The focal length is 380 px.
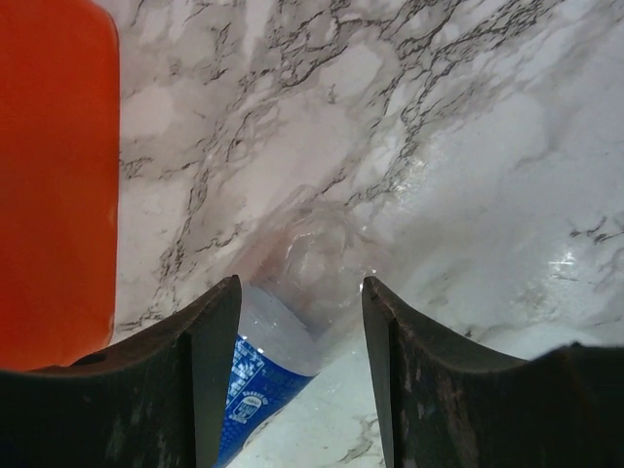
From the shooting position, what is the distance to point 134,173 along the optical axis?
0.235 metres

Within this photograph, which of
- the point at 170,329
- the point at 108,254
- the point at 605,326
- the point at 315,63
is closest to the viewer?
the point at 170,329

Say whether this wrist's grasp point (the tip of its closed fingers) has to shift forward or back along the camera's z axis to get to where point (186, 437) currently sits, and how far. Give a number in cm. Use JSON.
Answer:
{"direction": "back", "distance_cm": 6.4}

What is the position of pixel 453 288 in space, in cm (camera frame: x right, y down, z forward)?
(6.8, 2.5, 18.6)

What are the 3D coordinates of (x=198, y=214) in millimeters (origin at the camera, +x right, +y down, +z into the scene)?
(-68, -13, 223)

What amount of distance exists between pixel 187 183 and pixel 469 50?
0.165m

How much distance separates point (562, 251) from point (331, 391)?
0.436 ft

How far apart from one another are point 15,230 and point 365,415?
0.195m

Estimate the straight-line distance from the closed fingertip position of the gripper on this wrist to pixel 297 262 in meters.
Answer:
0.059

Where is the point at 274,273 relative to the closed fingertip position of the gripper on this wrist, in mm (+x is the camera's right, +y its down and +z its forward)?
(-17, 1, 63)

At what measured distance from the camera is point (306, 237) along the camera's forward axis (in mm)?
206

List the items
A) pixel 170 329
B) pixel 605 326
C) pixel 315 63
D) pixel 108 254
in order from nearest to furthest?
1. pixel 170 329
2. pixel 605 326
3. pixel 315 63
4. pixel 108 254

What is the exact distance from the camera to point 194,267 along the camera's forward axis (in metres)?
0.226

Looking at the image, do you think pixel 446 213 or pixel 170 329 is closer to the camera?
pixel 170 329

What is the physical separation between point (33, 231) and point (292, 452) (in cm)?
17.9

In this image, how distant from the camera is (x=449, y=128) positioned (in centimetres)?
18.3

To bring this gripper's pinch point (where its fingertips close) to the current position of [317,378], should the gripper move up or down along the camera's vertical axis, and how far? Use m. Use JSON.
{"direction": "down", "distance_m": 0.058}

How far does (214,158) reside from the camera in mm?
219

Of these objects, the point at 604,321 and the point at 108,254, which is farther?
the point at 108,254

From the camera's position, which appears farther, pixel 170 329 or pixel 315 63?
pixel 315 63

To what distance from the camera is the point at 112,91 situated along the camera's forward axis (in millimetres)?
229

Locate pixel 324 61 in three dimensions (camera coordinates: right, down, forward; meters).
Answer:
(0.005, -0.091, 0.198)

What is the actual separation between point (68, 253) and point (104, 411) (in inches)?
7.33

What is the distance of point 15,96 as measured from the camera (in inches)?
6.84

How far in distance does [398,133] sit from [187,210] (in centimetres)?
12.7

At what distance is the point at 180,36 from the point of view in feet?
0.726

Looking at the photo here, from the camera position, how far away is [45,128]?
0.618ft
